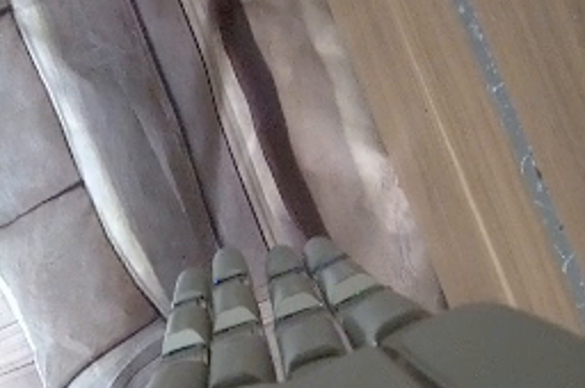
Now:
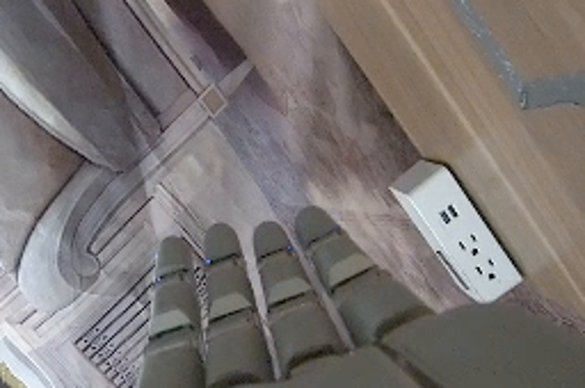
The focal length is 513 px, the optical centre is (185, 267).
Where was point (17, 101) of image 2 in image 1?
[113, 242]
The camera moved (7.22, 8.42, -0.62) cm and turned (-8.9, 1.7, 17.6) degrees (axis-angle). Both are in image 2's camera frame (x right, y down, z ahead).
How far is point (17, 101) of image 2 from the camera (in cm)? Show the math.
Match in image 1: (113, 242)
Lens distortion: small, but non-square pixels can throw off triangulation
Depth by eye ≈ 55.7 cm
